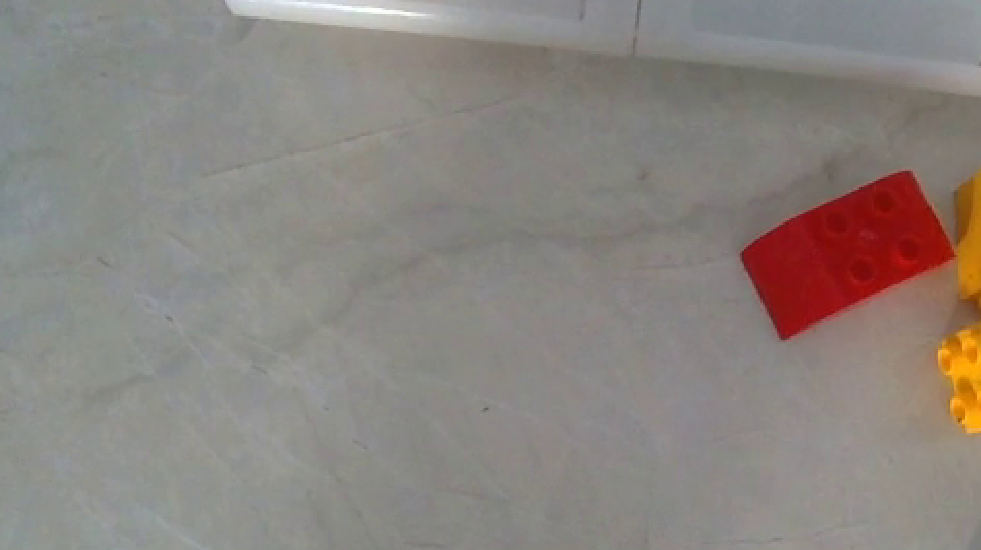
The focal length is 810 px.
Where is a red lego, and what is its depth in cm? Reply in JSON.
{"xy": [850, 254], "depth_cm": 24.3}
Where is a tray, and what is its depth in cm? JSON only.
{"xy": [633, 17], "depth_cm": 23.3}
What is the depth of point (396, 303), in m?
0.253
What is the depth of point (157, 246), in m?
0.251
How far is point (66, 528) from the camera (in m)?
0.236
